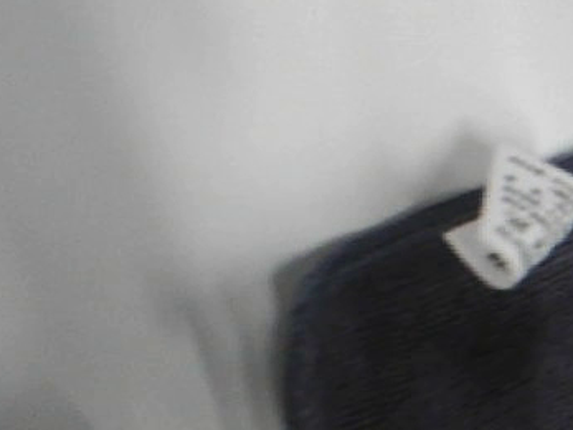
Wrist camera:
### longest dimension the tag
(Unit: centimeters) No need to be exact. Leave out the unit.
2

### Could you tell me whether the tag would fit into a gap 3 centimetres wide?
Yes.

